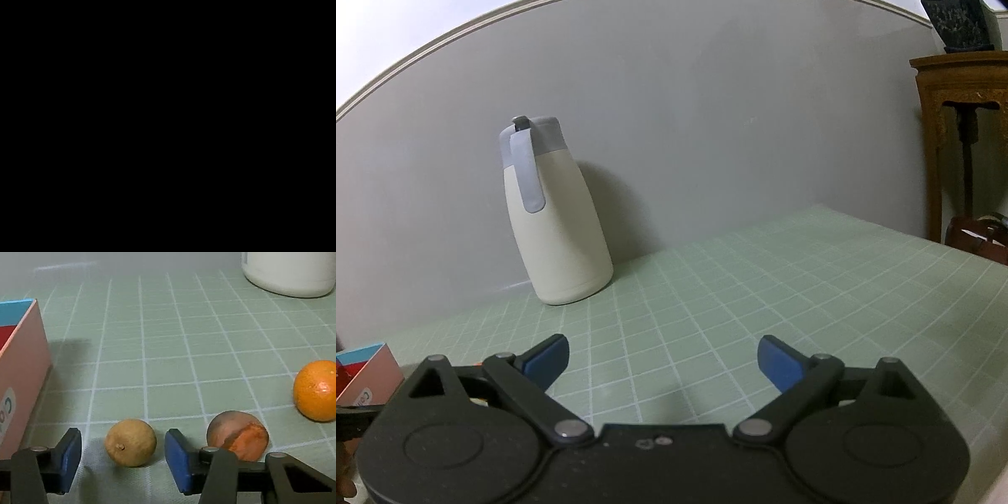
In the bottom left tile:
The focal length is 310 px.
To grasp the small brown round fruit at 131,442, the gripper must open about 2.6 cm.
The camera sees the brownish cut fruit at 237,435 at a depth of 13.7 cm.
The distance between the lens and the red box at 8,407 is 16.8 cm.
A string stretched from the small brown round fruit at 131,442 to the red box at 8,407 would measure 7.4 cm.
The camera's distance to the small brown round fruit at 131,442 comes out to 14.9 cm.
